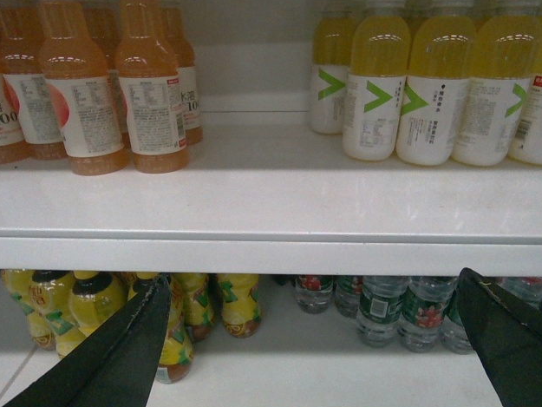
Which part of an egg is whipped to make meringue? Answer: The egg white.
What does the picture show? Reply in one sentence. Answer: Bottled drinks stand in groups on white shelves, with the dark fingers of your gripper reaching in from the bottom corners.
What's the distance between the spot at pixel <107, 239> and the orange drinks at <100, 93>? Answer: About 17.4 cm
What is the depth value of the spot at pixel <278, 12>? Answer: About 50.9 cm
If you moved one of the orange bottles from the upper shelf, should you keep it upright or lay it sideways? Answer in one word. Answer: Upright
Check: the orange drinks at <100, 93> nearer than 68 cm to camera? Answer: Yep
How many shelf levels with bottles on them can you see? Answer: Two.
Can you estimate how far the spot at pixel <169, 111> is from the spot at pixel <303, 292>? Answer: About 37.0 cm
